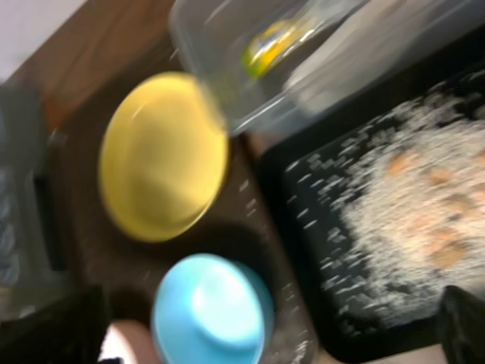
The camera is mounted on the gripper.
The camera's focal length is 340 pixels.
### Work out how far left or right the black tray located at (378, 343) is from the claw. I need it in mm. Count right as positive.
91

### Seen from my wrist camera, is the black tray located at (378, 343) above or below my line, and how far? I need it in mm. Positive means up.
-163

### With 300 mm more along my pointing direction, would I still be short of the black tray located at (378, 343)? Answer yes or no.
No

